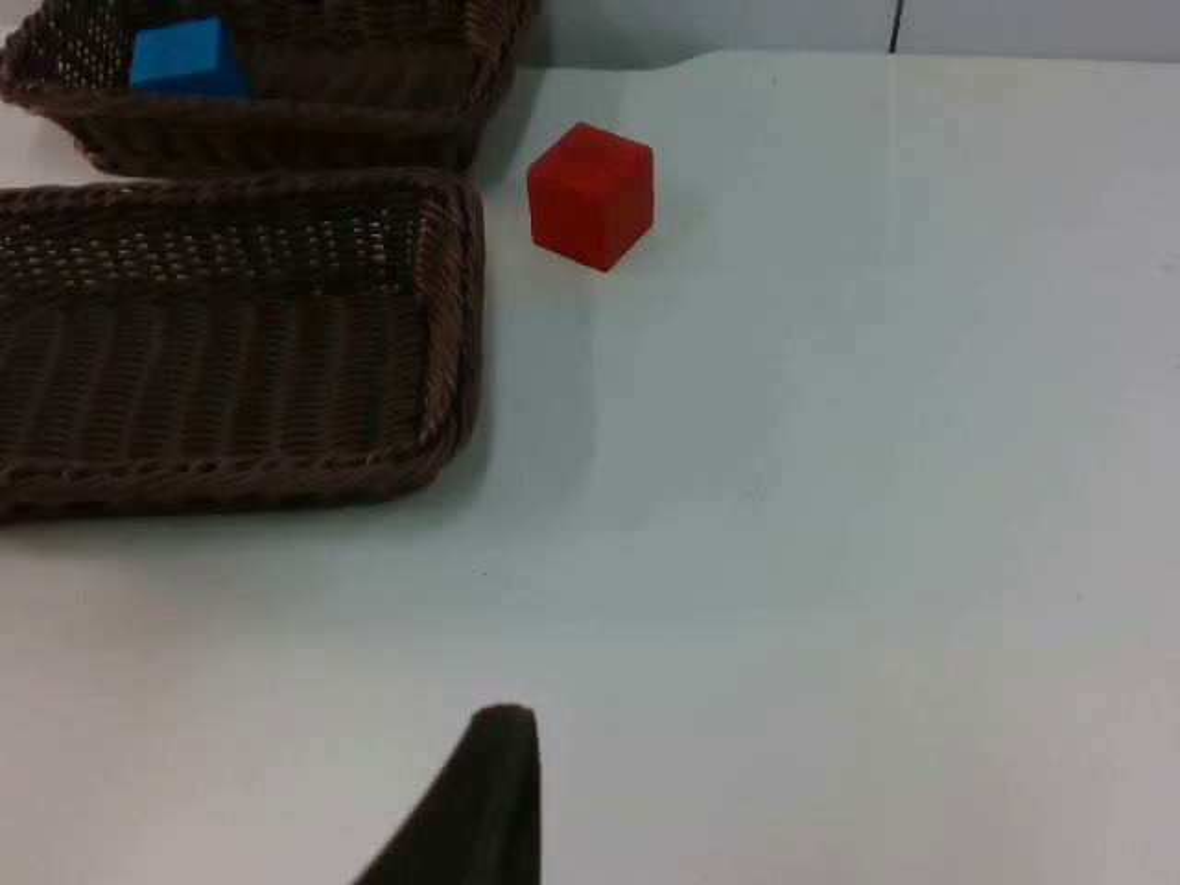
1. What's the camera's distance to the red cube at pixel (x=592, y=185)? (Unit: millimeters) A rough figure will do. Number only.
562
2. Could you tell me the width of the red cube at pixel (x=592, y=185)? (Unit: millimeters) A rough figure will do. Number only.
73
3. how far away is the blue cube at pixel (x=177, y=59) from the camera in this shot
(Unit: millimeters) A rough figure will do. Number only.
623
